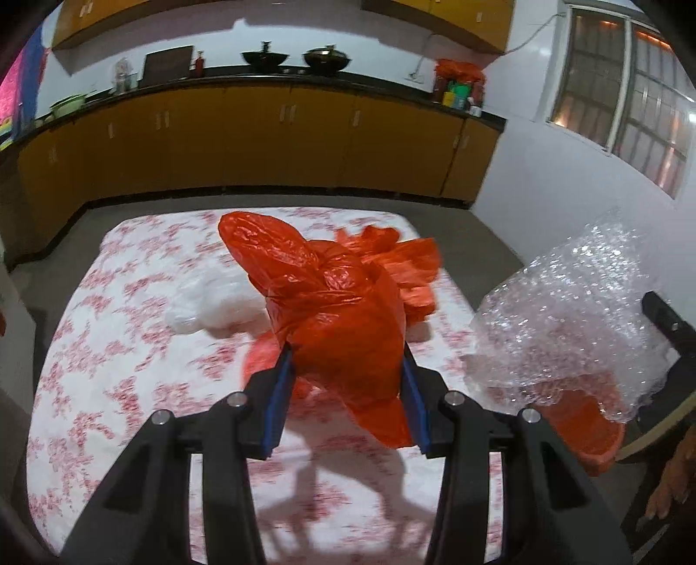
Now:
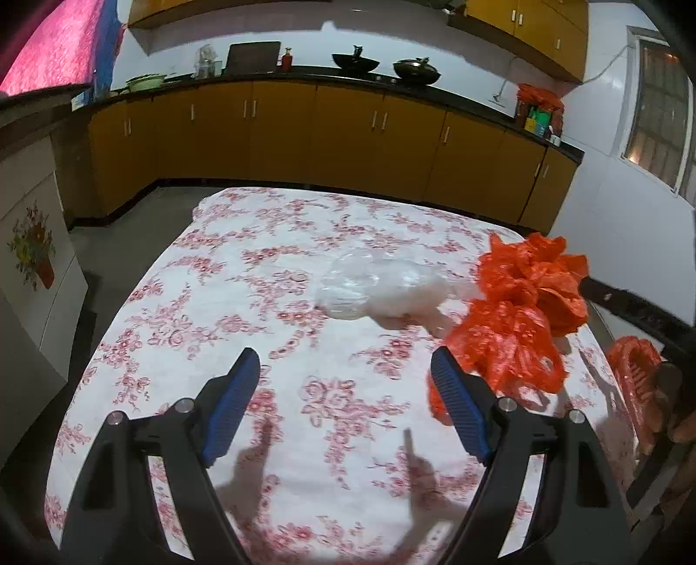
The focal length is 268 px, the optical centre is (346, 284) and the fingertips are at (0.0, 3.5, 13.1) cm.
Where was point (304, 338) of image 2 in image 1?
[157, 353]
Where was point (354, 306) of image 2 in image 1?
[190, 323]
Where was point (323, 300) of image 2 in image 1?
[170, 320]
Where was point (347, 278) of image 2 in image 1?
[188, 299]
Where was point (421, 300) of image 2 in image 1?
[237, 311]
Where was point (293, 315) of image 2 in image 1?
[151, 335]
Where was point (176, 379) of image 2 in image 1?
[84, 394]
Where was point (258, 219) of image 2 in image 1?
[139, 251]
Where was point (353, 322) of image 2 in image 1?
[191, 336]
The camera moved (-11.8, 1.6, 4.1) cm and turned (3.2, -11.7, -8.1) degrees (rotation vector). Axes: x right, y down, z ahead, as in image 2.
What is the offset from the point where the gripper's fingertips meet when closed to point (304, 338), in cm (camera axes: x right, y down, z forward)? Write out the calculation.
Same point in image 1: (157, 353)
Lens distortion: too large to triangulate
Depth by eye ≈ 20.0 cm
Right of the camera ≈ -3.2 cm
Down from the camera ≈ 4.2 cm
From the fingertips = (right, down, depth) - fingertips = (-3.2, 4.2, 20.0) - (0.0, 3.5, 13.1) = (-3.2, 0.7, 6.9) cm
Would the fingertips close on that exact spot? no
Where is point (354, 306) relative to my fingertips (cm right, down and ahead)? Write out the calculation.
Same point in image 1: (190, 323)
Lens distortion: too large to triangulate
Depth by eye ≈ 22.1 cm
Right of the camera = (x - centre x) · depth / focal length = (354 - 346) · 22.1 / 268 = 0.7 cm
Down from the camera = (y - centre y) · depth / focal length = (306 - 284) · 22.1 / 268 = 1.8 cm
From the fingertips = (right, down, depth) - fingertips = (0.7, 1.8, 22.1) - (0.0, 3.5, 13.1) = (0.7, -1.7, 9.0) cm
Would the fingertips close on that exact spot? no
